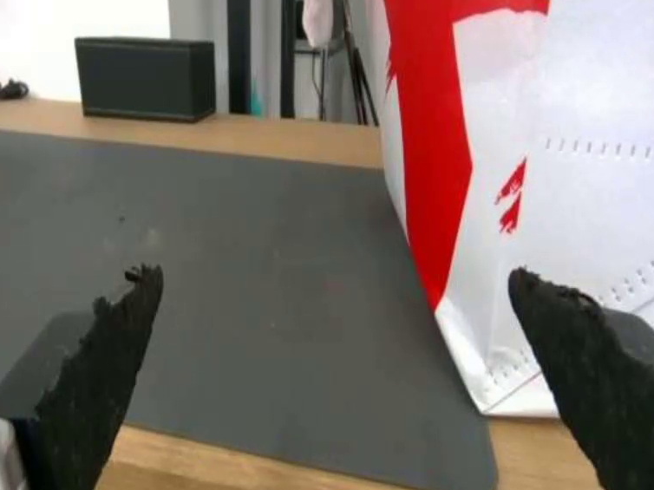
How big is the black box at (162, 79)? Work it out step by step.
Actual size ≈ 22.7 cm
Endpoints: (79, 76), (214, 82)
Size in pixels = √((214 − 79)² + (82 − 76)²) = 135 px
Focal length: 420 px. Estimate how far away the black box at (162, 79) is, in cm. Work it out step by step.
Distance = focal length × actual size / size in pixels = 420 × 22.7 / 135 = 70.6 cm
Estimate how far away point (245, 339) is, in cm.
26.3
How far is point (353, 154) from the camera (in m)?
0.62
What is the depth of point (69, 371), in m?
0.09
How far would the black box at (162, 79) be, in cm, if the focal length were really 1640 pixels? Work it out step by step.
Distance = focal length × actual size / size in pixels = 1640 × 22.7 / 135 = 275.8 cm
